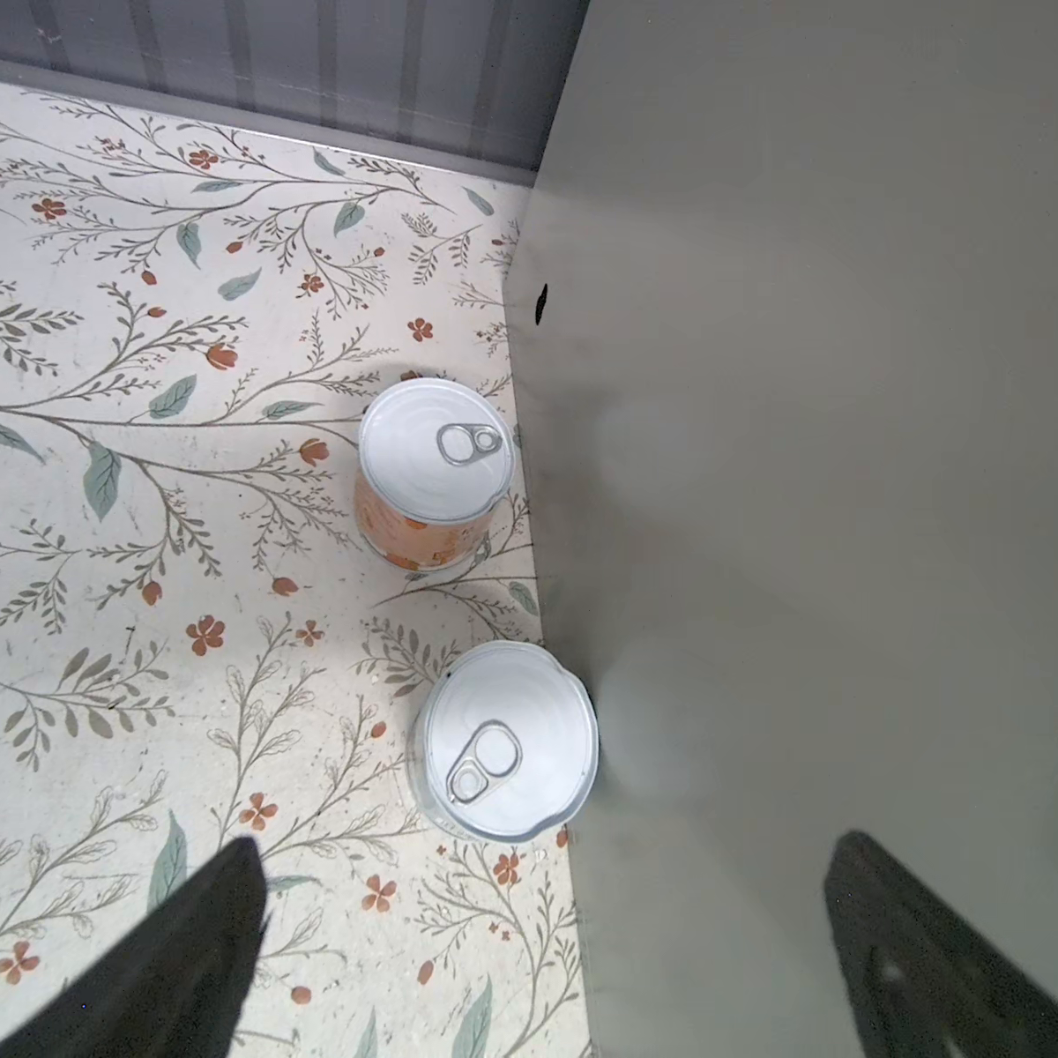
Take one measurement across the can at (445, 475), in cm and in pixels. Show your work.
Physical size ≈ 7.1 cm
Endpoints: (359, 470), (511, 479)
Apparent size = √((511 − 359)² + (479 − 470)²) = 152 px
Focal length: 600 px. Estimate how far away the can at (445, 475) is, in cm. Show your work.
Depth = focal length × physical size ÷ apparent size = 600 × 7.1 ÷ 152 = 28.0 cm
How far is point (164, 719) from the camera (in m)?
0.262
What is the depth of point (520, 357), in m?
0.377
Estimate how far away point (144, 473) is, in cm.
29.9
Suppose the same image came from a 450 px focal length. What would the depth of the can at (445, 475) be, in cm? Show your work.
Depth = focal length × physical size ÷ apparent size = 450 × 7.1 ÷ 152 = 21.0 cm
